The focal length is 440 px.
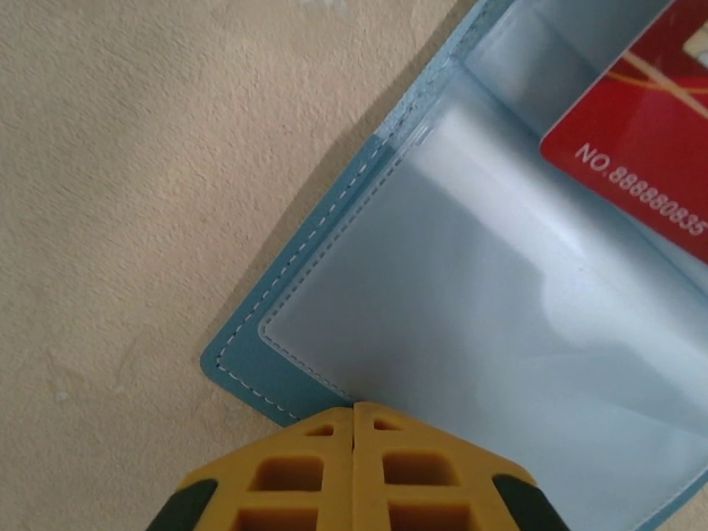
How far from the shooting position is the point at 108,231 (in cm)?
8.5

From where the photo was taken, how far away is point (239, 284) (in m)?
0.089

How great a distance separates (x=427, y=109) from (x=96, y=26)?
0.061 metres

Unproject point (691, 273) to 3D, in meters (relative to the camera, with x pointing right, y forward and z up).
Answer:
(0.068, 0.089, -0.002)

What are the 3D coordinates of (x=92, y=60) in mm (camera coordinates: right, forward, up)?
(-47, 78, 37)

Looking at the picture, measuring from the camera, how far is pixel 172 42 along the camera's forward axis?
0.079 meters

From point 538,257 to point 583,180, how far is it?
0.056 feet

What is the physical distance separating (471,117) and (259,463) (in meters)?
0.070

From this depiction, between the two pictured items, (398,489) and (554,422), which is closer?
(398,489)

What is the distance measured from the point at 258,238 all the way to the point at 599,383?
3.01 inches

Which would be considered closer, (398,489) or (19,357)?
(398,489)

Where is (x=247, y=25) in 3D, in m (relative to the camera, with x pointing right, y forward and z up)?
(-0.019, 0.079, 0.043)

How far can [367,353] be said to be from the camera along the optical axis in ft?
0.296

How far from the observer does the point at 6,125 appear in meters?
0.080

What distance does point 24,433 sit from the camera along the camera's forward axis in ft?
0.305

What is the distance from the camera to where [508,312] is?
0.089 metres

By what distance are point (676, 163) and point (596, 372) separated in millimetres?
44

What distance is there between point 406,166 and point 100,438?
8.6cm

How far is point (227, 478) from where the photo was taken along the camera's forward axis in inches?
2.55

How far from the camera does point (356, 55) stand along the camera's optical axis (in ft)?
0.265
